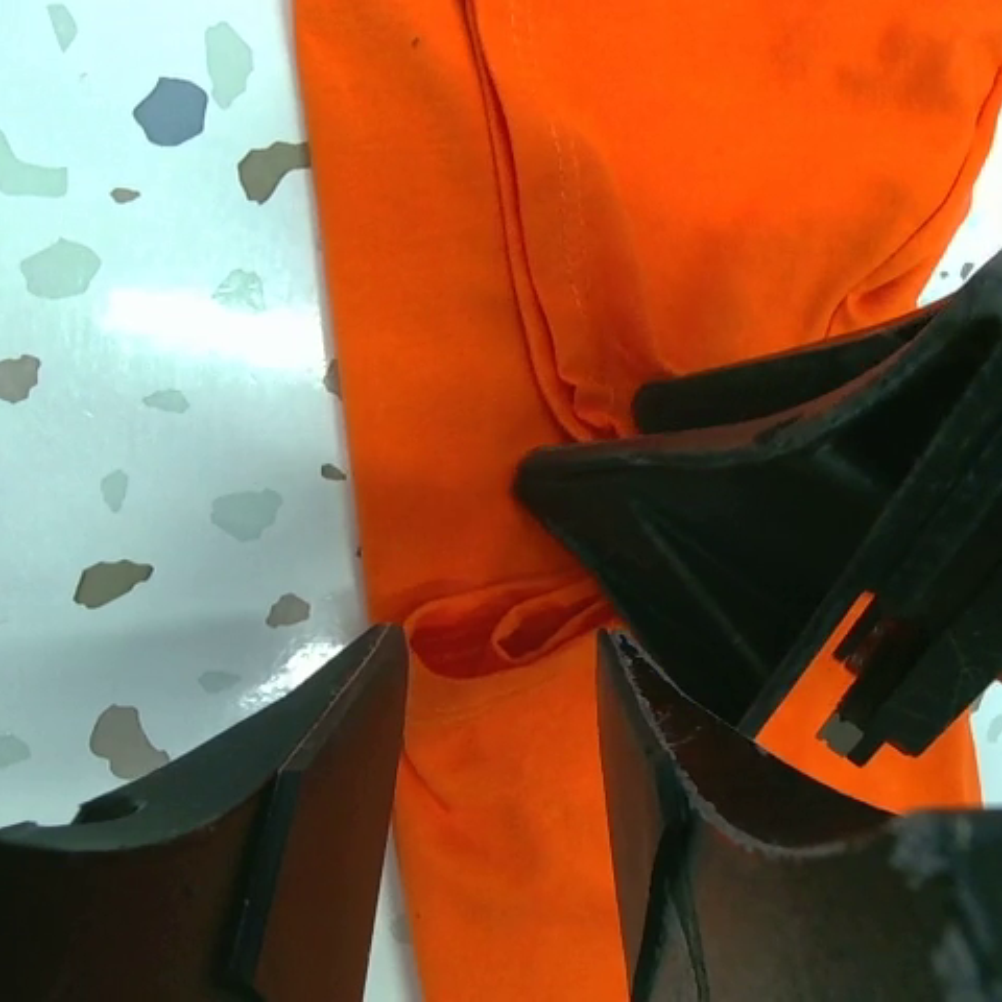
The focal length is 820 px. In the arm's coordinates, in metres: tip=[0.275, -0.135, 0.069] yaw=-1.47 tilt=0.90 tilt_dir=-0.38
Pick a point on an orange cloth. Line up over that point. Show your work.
Orange cloth: pixel (583, 199)
Where the gripper would land: (389, 593)
Offset right in the image ≈ 0.046 m
Offset up in the image ≈ 0.097 m
Image right, in the arm's axes = (cos(yaw), sin(yaw)) = (cos(-1.47), sin(-1.47)) = (0.101, -0.995)
Image up, in the arm's axes = (-sin(yaw), cos(yaw)) = (0.995, 0.101)
Move = offset right × image right + offset up × image up = 0.046 × (0.101, -0.995) + 0.097 × (0.995, 0.101) = (0.101, -0.036) m
New position = tip + move = (0.275, -0.135) + (0.101, -0.036) = (0.376, -0.171) m
Distance to move = √(0.101² + (-0.036)²) = 0.107 m
Lined up before the move (within 0.02 m)? 0.107 ≥ 0.02, so no
